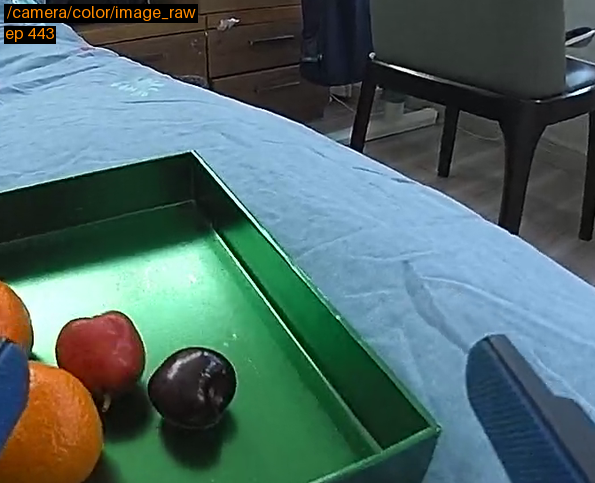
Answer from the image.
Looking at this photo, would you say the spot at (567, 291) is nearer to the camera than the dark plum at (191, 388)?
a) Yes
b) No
b)
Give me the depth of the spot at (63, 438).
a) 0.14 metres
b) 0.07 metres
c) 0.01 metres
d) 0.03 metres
a)
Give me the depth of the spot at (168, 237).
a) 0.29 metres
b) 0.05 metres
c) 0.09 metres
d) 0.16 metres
a)
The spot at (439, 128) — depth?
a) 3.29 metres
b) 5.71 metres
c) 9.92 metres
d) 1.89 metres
d)
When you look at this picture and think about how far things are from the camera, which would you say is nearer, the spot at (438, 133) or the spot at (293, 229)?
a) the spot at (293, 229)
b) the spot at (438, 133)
a)
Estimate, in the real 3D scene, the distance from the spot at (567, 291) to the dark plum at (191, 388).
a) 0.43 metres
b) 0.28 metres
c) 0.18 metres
c)
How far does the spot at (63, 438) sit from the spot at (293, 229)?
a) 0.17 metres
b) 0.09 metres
a)
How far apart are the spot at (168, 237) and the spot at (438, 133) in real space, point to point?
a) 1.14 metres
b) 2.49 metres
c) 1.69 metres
c)
